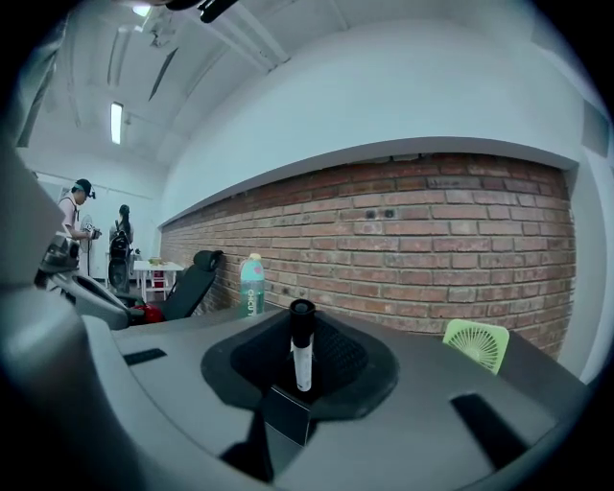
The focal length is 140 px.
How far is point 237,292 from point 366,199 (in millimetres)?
944

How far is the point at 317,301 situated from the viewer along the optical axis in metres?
0.620

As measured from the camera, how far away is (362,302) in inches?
20.71

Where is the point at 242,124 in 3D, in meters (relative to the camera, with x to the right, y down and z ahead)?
(-0.513, -0.953, 0.915)

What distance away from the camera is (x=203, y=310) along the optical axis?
45.91 inches

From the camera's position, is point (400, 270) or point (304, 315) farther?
point (400, 270)

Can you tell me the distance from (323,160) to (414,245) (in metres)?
0.491

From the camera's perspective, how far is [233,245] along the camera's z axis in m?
0.971

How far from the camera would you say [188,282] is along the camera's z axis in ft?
2.878

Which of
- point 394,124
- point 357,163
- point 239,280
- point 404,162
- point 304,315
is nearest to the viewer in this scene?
point 304,315

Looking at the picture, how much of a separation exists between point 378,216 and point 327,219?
216 millimetres

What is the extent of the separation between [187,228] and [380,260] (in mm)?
2128

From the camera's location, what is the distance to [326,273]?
0.613 metres

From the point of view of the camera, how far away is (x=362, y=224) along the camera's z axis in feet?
1.833

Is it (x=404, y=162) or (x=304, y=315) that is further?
(x=404, y=162)

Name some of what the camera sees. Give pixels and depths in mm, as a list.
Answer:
- marker (301, 348): 106 mm

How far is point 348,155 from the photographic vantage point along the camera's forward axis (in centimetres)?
51.5

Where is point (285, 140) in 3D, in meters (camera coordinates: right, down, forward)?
(-0.104, -0.514, 0.635)
